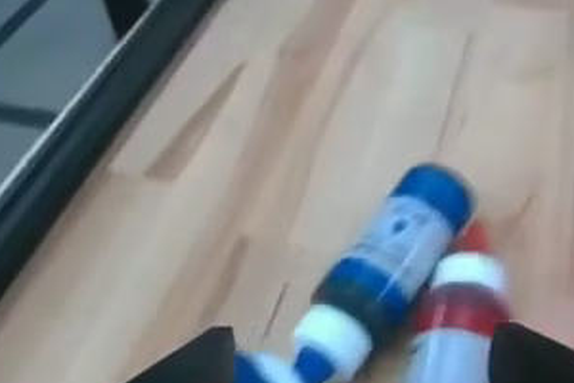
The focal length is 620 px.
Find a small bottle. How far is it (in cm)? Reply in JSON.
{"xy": [368, 292], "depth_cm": 22.9}
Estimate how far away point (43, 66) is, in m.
2.036
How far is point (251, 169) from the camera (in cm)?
32.3
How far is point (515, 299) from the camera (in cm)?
25.8
